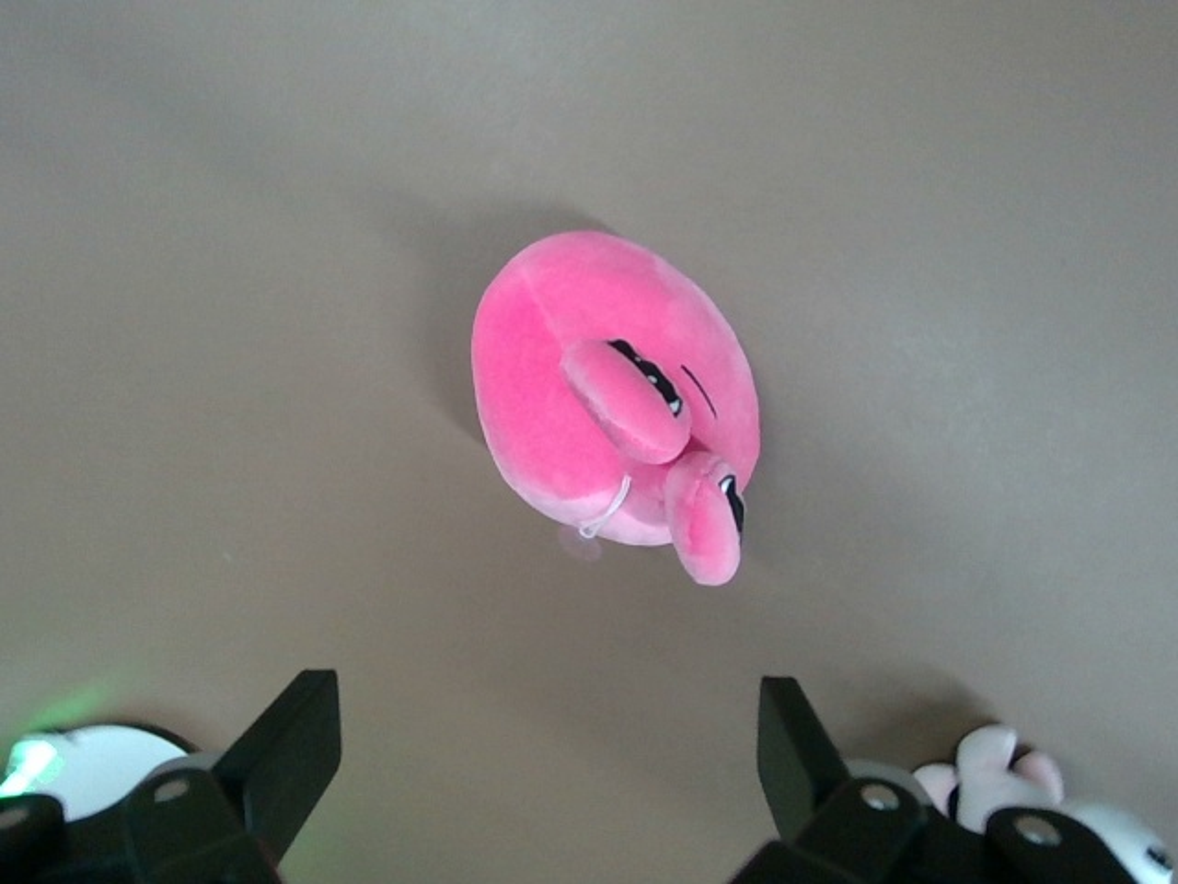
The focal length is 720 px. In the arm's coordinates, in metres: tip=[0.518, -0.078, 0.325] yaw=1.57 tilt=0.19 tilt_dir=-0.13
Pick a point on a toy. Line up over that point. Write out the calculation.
Toy: at (612, 415)
Spot straight below the gripper: (581, 474)
Error right in the image ≈ 0.015 m
Error up in the image ≈ 0.041 m
Image right, in the arm's axes = (cos(yaw), sin(yaw)) = (cos(1.57), sin(1.57)) = (0.001, 1.000)
Image up, in the arm's axes = (-sin(yaw), cos(yaw)) = (-1.000, 0.001)
Move = error right · image right + error up · image up = 0.015 · (0.001, 1.000) + 0.041 · (-1.000, 0.001) = (-0.041, 0.015) m
New position = tip + move = (0.518, -0.078) + (-0.041, 0.015) = (0.477, -0.063) m
Length of the move = √((-0.041)² + 0.015²) = 0.044 m
Already lined up (within 0.02 m)? 0.044 ≥ 0.02, so no
